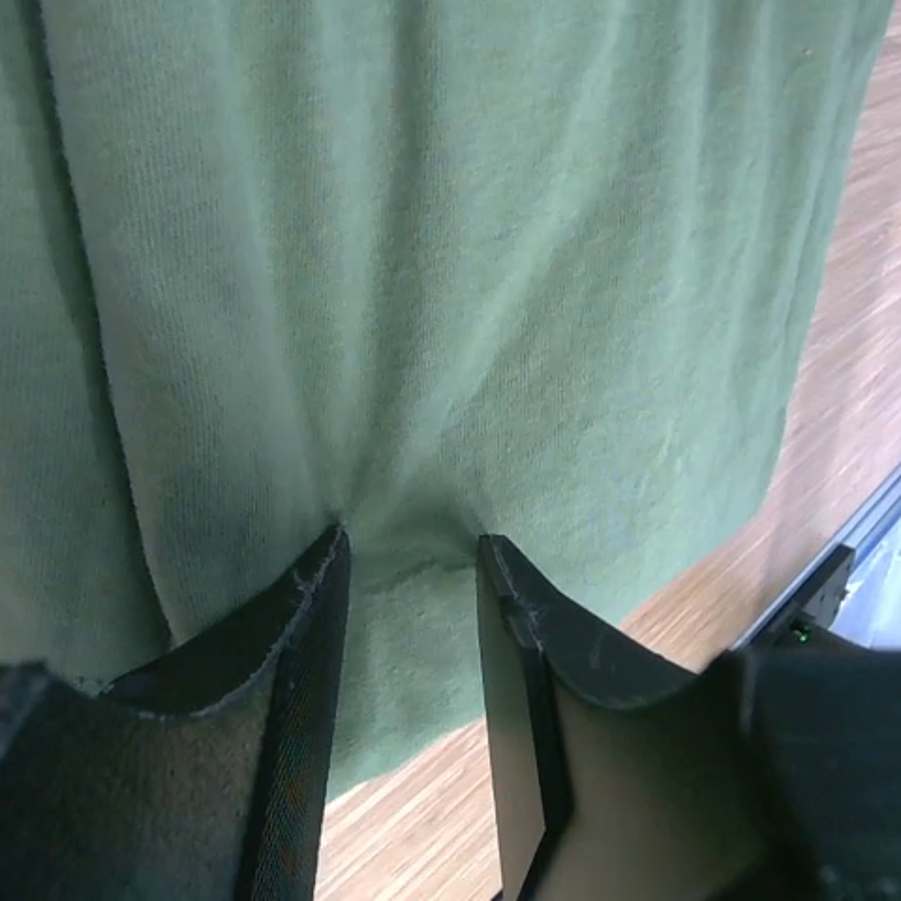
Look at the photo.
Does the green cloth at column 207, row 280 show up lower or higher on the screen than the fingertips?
higher
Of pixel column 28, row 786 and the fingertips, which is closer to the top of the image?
the fingertips
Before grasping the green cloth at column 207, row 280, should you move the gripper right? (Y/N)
N
